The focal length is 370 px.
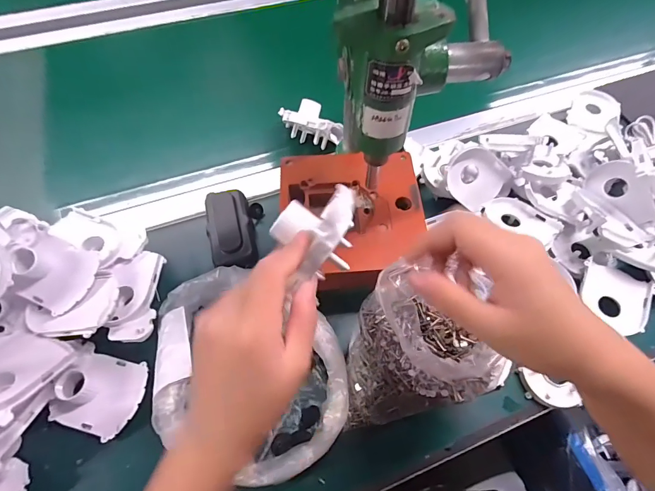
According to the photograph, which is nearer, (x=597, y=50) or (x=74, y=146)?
(x=74, y=146)

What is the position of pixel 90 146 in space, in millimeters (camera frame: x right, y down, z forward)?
(-350, -147, 572)

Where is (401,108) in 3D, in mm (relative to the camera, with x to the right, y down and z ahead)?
(53, -97, 259)

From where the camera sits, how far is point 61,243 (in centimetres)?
39.0

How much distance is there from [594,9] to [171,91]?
1.72 m

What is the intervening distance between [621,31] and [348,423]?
6.411ft

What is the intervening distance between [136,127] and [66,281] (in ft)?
1.09

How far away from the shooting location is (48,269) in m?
0.38

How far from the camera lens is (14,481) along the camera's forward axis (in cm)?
31.9

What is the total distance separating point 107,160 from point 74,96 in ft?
0.32

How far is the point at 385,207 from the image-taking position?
393 millimetres

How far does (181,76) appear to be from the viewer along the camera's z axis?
66.7 centimetres

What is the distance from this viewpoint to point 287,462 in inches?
12.44

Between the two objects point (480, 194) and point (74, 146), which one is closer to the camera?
point (480, 194)

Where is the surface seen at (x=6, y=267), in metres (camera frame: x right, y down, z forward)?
(-0.292, 0.021, 0.356)

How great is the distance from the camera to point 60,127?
1.797 feet

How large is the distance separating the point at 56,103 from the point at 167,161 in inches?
6.38

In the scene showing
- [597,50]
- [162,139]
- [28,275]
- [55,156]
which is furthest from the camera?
[597,50]

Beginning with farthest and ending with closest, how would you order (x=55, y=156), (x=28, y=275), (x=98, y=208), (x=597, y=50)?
(x=597, y=50) > (x=55, y=156) > (x=98, y=208) > (x=28, y=275)

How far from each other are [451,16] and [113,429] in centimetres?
42.8

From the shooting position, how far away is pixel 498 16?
5.402 ft

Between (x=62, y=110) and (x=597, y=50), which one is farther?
(x=597, y=50)

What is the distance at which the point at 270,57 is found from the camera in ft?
2.34
